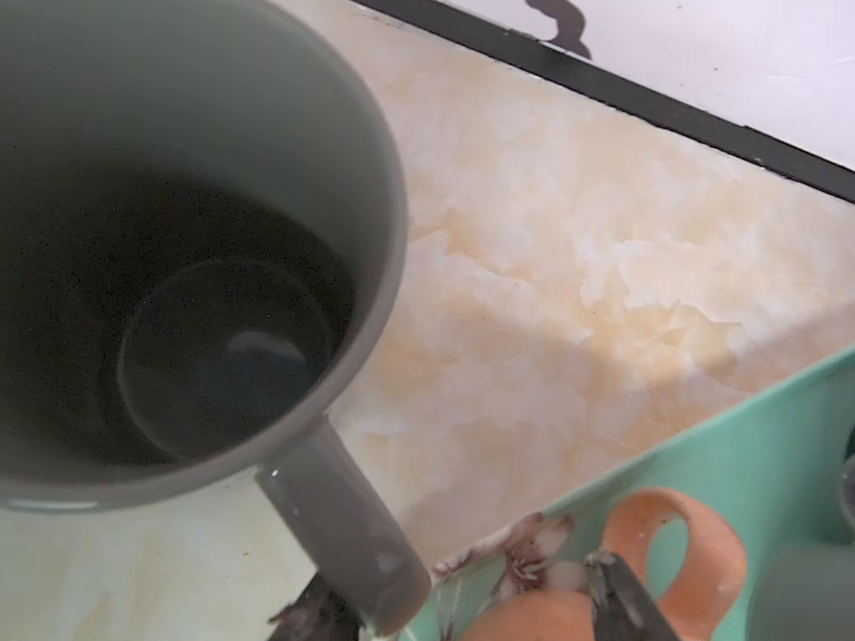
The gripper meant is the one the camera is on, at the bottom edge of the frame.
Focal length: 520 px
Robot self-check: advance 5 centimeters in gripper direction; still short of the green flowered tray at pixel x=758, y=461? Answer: Yes
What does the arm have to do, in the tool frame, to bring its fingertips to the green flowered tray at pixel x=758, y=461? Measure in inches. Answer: Right by 4.8 inches, then down by 2.7 inches, then forward by 4.1 inches
